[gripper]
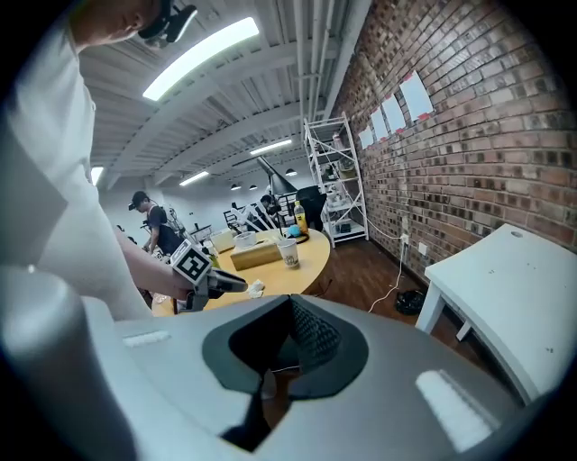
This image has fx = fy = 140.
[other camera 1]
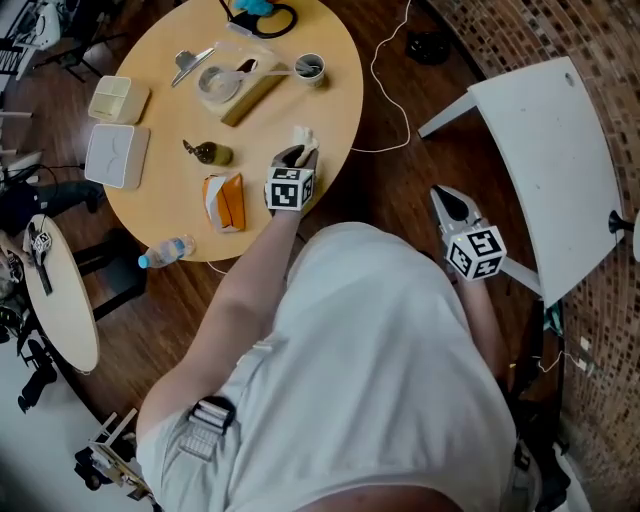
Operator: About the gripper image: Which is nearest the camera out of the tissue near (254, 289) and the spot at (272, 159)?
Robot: The tissue near (254, 289).
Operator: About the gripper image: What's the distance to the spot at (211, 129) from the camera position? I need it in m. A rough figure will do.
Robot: Approximately 2.6 m.
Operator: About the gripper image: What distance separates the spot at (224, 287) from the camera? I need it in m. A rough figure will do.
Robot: Approximately 0.3 m.
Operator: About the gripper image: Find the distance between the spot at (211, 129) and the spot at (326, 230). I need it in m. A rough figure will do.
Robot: Approximately 3.5 m.
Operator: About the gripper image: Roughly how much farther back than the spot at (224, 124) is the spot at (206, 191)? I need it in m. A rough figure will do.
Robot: Approximately 1.6 m.
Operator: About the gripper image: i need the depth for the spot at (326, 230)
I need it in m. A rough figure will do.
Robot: Approximately 2.4 m.
